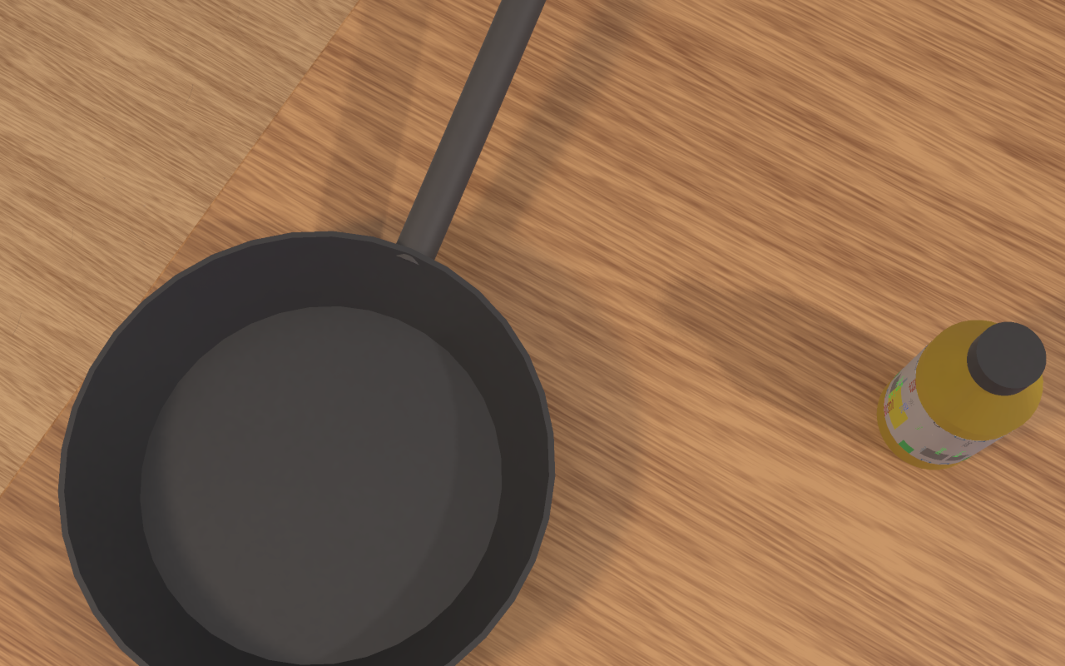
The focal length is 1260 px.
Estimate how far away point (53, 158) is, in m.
1.38
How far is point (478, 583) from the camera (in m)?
0.62
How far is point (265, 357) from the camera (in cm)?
66.8
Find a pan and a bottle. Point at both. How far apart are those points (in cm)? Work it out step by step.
Pan: pixel (317, 442), depth ≈ 65.5 cm
Bottle: pixel (963, 393), depth ≈ 56.4 cm
Gap across the image ≈ 30.5 cm
Depth gap = 65.5 - 56.4 = 9.1 cm
Distance = √(gap across the image² + depth gap²) = √(30.5² + 9.1²) = 31.8 cm
